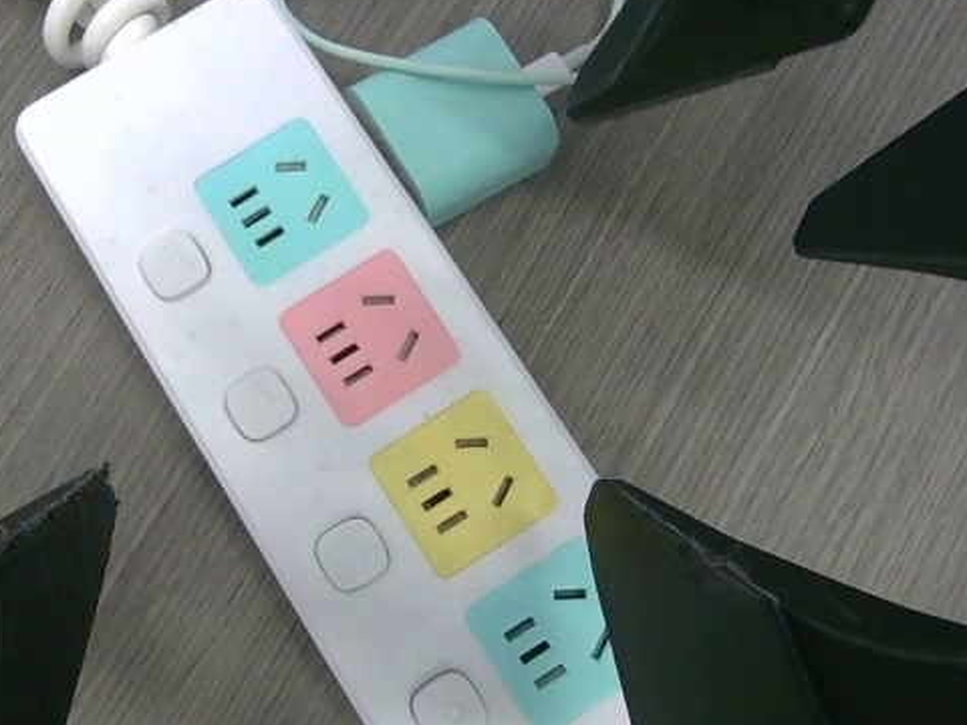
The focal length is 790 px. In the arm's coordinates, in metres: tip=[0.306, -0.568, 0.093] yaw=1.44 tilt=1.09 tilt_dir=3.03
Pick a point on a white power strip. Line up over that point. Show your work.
White power strip: at (393, 460)
Spot straight below the gripper: (365, 506)
Gap right in the picture ≈ 0.007 m
Gap up in the picture ≈ 0.011 m
Picture right, in the arm's axes = (cos(yaw), sin(yaw)) = (cos(1.44), sin(1.44)) = (0.130, 0.991)
Picture up, in the arm's axes = (-sin(yaw), cos(yaw)) = (-0.991, 0.130)
Move = gap right × picture right + gap up × picture up = 0.007 × (0.130, 0.991) + 0.011 × (-0.991, 0.130) = (-0.010, 0.008) m
Target = tip + move = (0.306, -0.568) + (-0.010, 0.008) = (0.296, -0.560) m
Distance to move = √((-0.010)² + 0.008²) = 0.013 m
Lined up before the move (within 0.02 m)? 0.013 < 0.02, so yes
